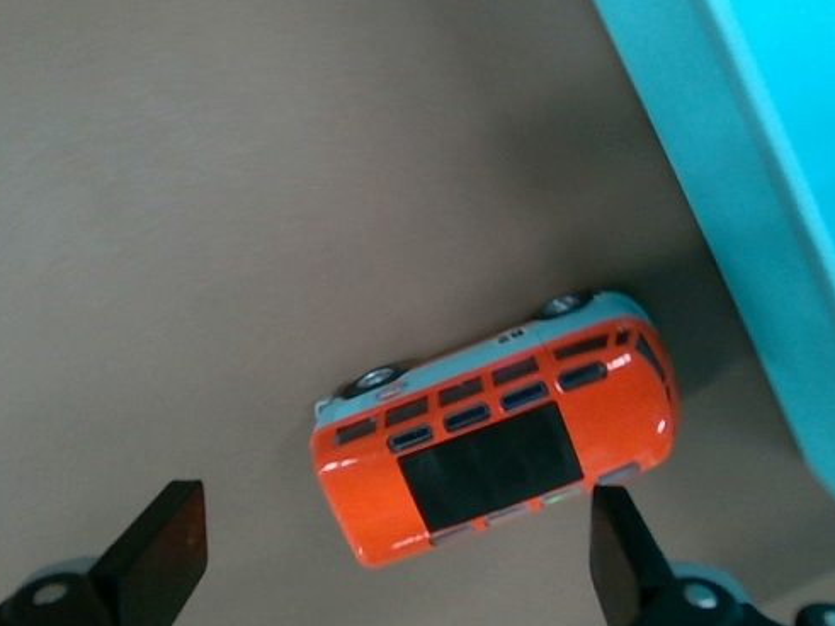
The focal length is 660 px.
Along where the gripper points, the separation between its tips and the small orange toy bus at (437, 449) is 0.03 m.
